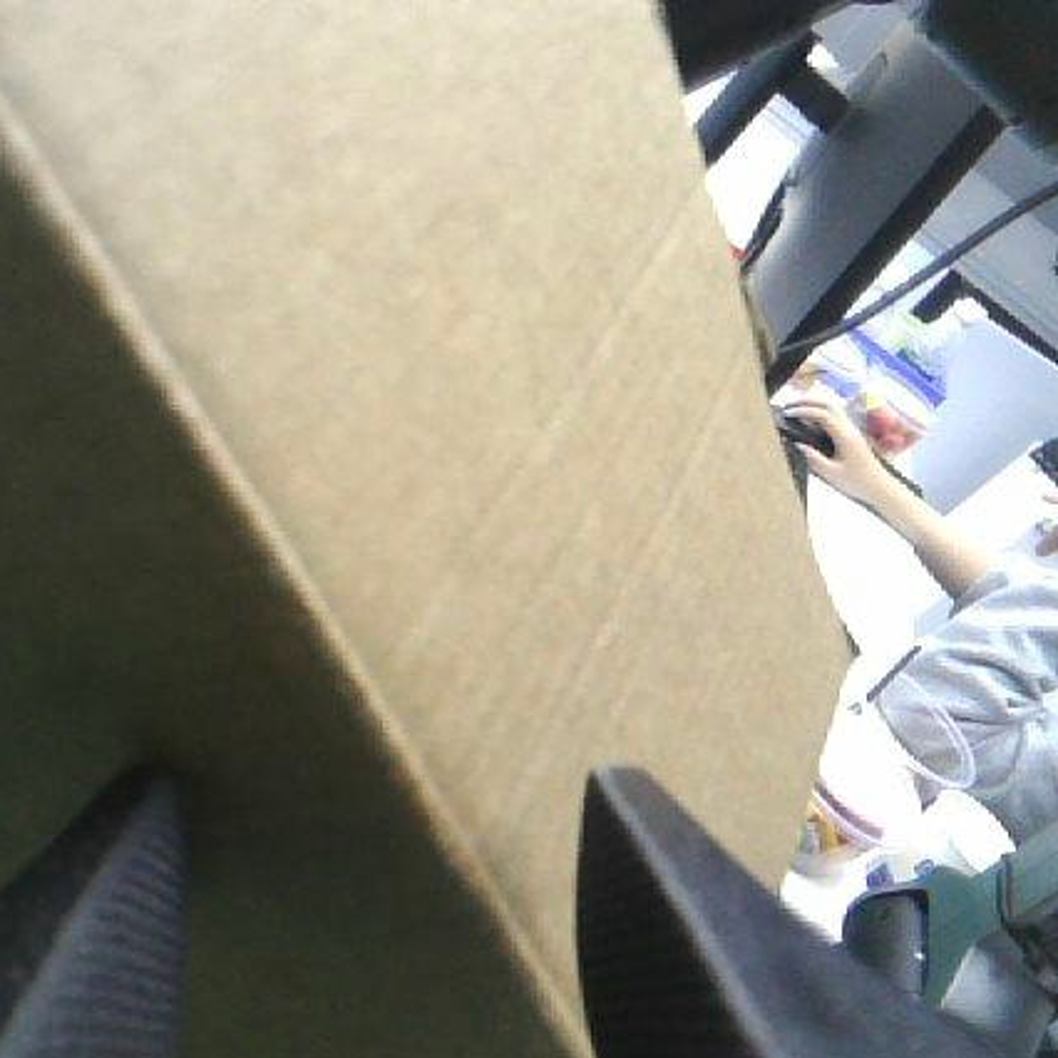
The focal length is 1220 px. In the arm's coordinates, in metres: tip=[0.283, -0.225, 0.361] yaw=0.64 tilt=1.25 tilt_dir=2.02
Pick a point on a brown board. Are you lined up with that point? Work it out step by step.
Brown board: at (339, 448)
Spot straight below the gripper: (395, 857)
Error right in the image ≈ -0.020 m
Error up in the image ≈ 0.023 m
Image right, in the arm's axes = (cos(yaw), sin(yaw)) = (cos(0.64), sin(0.64)) = (0.802, 0.597)
Image up, in the arm's axes = (-sin(yaw), cos(yaw)) = (-0.597, 0.802)
Move = error right × image right + error up × image up = -0.020 × (0.802, 0.597) + 0.023 × (-0.597, 0.802) = (-0.030, 0.007) m
New position = tip + move = (0.283, -0.225) + (-0.030, 0.007) = (0.253, -0.218) m
Distance to move = √((-0.030)² + 0.007²) = 0.031 m
Lined up (within 0.02 m)? 0.031 ≥ 0.02, so no
